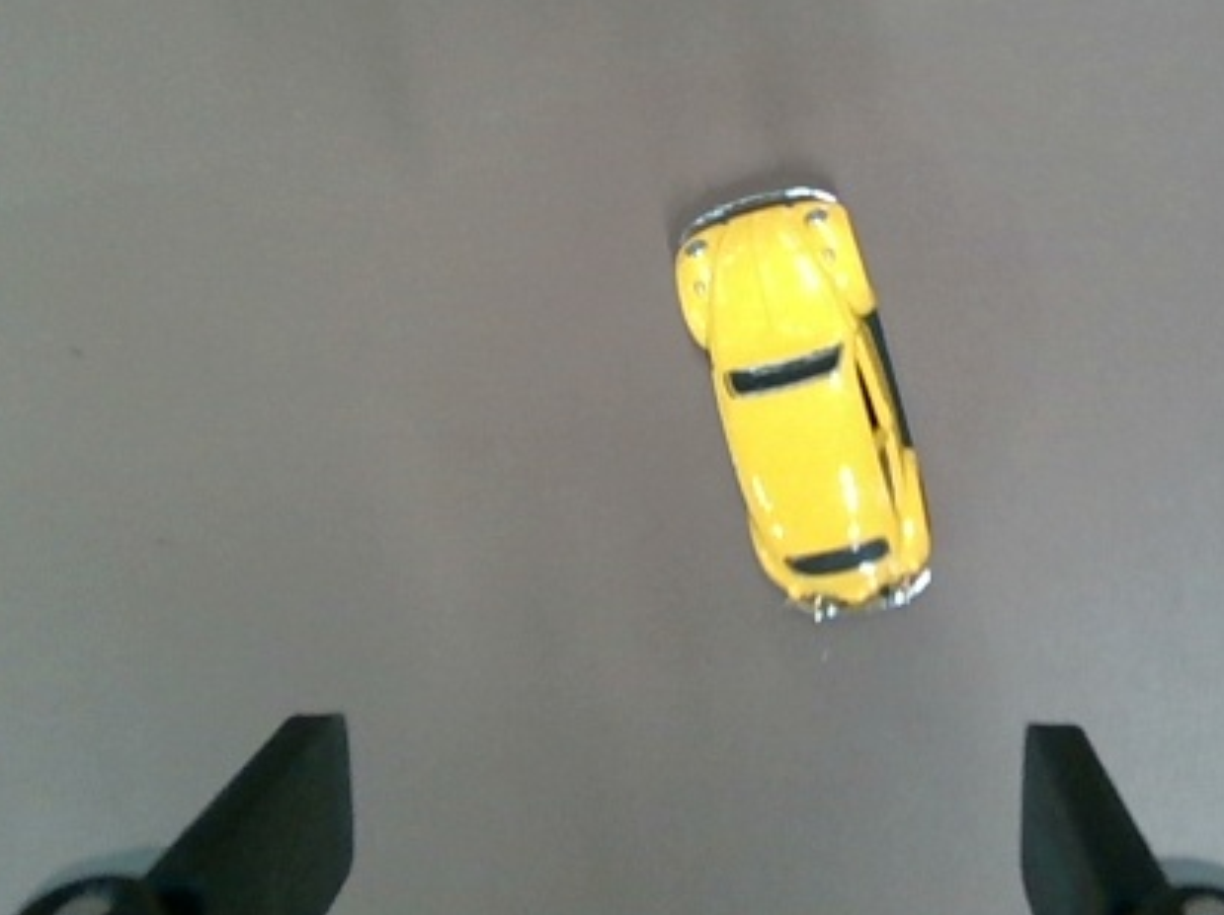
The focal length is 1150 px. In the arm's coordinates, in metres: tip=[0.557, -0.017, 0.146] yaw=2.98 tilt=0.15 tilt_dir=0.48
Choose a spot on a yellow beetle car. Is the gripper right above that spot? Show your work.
Yellow beetle car: at (775, 282)
Going straight down, the gripper lands at: (779, 478)
Gap right in the image: about -0.002 m
Gap up in the image: about 0.047 m
Image right, in the arm's axes = (cos(yaw), sin(yaw)) = (cos(2.98), sin(2.98)) = (-0.987, 0.161)
Image up, in the arm's axes = (-sin(yaw), cos(yaw)) = (-0.161, -0.987)
Move = gap right * image right + gap up * image up = -0.002 * (-0.987, 0.161) + 0.047 * (-0.161, -0.987) = (-0.006, -0.047) m
Goal = tip + move = (0.557, -0.017) + (-0.006, -0.047) = (0.551, -0.064) m
Distance to move = sqrt((-0.006)^2 + (-0.047)^2) = 0.047 m
Lined up (within 0.02 m)? 0.047 >= 0.02, so no
